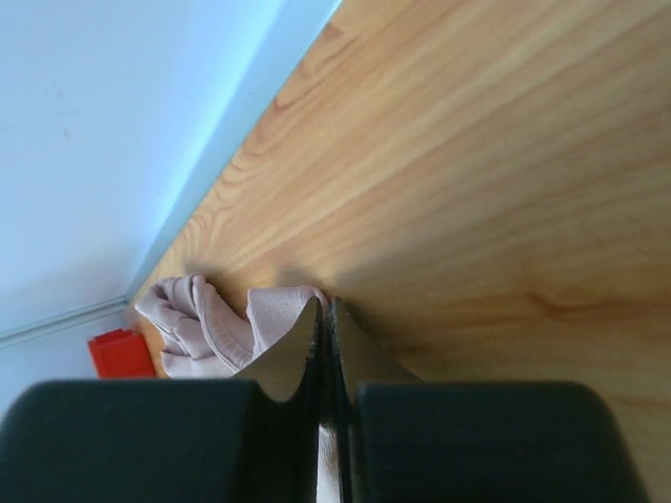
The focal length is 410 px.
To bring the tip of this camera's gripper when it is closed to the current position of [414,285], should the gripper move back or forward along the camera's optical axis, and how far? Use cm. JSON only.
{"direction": "back", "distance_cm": 3.5}

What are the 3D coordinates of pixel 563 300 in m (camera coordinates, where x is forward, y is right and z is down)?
(0.080, 0.046, 0.010)

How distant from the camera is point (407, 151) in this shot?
4.08 inches

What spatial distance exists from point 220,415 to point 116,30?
0.140 metres

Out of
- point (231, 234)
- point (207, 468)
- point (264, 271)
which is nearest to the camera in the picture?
point (207, 468)

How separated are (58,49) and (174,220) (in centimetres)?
20.9

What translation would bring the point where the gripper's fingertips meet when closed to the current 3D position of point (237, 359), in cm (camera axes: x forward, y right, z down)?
(6.1, -4.7, 3.7)

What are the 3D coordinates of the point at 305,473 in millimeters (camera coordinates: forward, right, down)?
(64, -4, 35)

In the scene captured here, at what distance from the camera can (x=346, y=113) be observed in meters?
0.120

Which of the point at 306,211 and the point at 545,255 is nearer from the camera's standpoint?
the point at 545,255

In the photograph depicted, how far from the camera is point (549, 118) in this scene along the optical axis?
2.90 inches

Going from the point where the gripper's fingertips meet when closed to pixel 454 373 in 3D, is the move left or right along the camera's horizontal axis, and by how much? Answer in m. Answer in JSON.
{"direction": "right", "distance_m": 0.035}

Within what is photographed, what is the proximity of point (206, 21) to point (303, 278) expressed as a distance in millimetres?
99

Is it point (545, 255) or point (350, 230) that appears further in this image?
point (350, 230)

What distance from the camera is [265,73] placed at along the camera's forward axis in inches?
6.12

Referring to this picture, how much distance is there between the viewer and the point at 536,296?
85mm

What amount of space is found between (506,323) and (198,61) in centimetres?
14.2

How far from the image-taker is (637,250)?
67 millimetres

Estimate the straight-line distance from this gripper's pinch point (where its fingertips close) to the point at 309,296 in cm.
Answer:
0.8

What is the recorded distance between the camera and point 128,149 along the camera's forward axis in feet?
0.691

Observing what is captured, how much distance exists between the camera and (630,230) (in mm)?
67

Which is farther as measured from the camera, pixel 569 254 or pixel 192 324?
pixel 192 324

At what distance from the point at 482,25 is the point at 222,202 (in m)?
0.164

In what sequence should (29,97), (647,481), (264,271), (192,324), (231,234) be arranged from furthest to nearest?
(192,324) > (231,234) > (264,271) > (29,97) > (647,481)

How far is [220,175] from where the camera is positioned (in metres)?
0.210

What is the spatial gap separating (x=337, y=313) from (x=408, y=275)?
25 millimetres

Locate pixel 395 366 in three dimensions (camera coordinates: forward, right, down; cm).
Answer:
(8.4, 1.3, 2.4)
